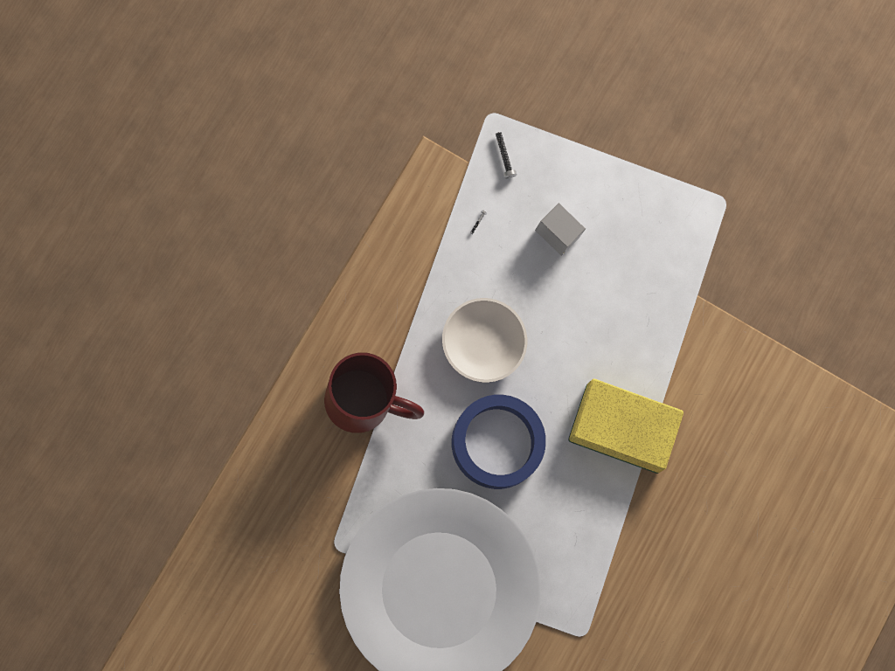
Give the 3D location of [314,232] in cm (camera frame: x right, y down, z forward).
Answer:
(-21.3, -16.4, 306.2)

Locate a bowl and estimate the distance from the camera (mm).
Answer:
(484, 340), 2134 mm

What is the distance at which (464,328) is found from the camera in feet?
7.000

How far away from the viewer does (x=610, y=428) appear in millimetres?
2099

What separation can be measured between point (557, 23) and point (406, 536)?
1.338m

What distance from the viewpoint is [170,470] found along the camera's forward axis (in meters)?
2.963

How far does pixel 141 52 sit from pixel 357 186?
0.410 m

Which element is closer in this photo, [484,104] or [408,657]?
[408,657]

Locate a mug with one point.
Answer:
(364, 394)

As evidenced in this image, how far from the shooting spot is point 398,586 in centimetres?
207.1

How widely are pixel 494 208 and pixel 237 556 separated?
0.484m

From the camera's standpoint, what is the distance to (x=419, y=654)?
2.055 metres

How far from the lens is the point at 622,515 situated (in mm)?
2117

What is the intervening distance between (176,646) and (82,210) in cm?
115.8

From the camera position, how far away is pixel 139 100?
3.072m

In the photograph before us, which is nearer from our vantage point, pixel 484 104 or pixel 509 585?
pixel 509 585

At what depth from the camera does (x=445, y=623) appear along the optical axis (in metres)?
2.068

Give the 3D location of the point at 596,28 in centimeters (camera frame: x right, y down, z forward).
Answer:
(24.7, -50.9, 318.2)
